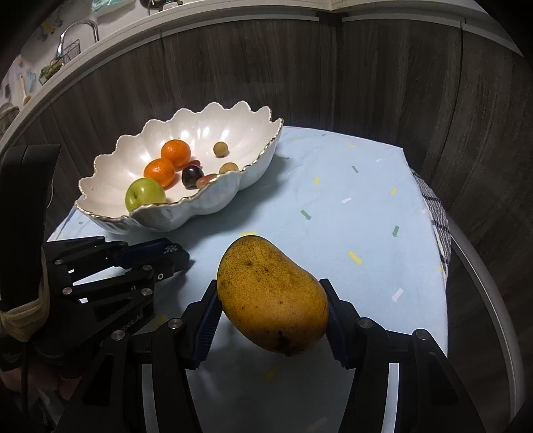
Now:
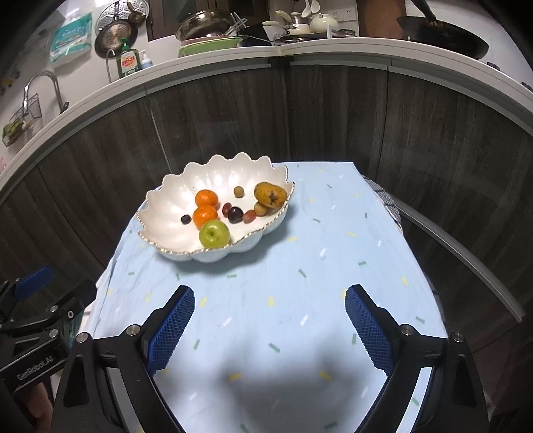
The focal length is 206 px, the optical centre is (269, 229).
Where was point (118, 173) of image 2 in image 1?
[124, 116]
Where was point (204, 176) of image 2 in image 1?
[193, 125]
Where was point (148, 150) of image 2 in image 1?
[157, 94]
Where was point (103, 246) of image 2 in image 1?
hidden
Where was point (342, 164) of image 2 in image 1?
[387, 147]
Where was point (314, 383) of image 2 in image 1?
out of view
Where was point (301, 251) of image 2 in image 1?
hidden
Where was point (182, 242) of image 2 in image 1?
hidden
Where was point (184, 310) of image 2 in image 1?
on the gripper
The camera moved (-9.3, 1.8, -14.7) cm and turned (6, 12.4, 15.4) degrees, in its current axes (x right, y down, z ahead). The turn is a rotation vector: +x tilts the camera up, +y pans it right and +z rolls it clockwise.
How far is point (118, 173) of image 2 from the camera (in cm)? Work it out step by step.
Same point in image 1: (124, 116)
Lens distortion: too large to triangulate
Depth by eye ≈ 45.7 cm
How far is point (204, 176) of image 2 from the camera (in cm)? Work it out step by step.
Same point in image 1: (193, 125)
Lens distortion: too large to triangulate
Depth by eye ≈ 43.5 cm
